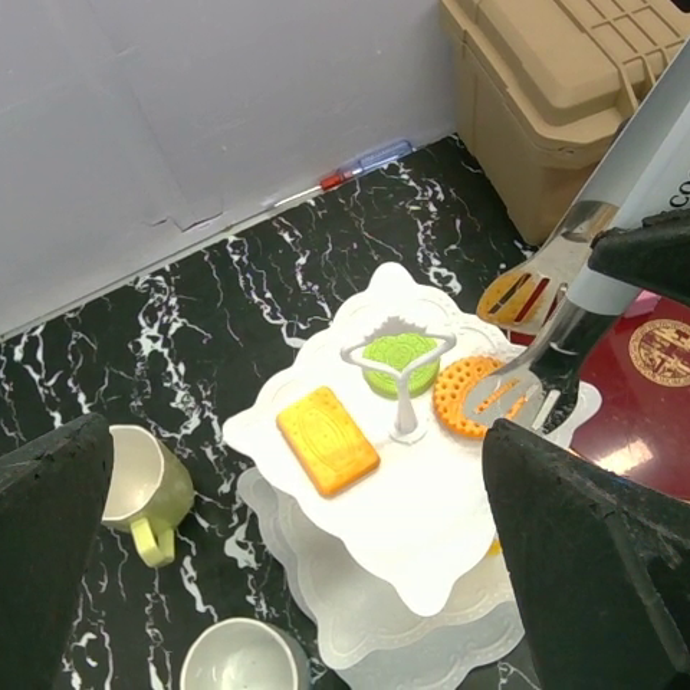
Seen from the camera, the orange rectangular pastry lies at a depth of 33.1 centimeters.
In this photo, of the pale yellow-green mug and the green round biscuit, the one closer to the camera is the green round biscuit.
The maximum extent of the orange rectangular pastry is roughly 5.5 centimeters.
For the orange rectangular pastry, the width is 3.6 centimeters.
